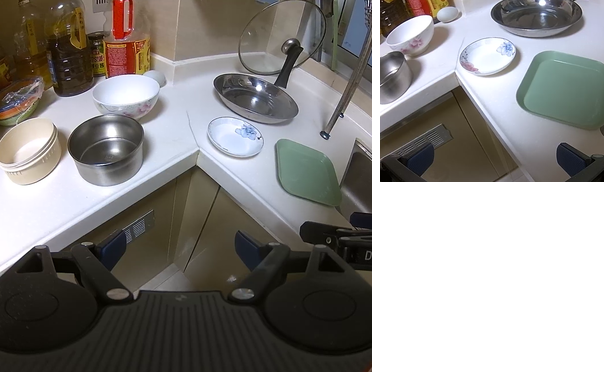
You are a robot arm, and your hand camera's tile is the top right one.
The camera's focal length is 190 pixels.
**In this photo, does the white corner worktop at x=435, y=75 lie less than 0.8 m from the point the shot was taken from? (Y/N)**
Y

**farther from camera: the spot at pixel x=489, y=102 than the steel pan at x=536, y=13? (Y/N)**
N

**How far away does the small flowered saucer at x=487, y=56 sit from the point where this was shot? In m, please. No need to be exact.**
~0.37 m

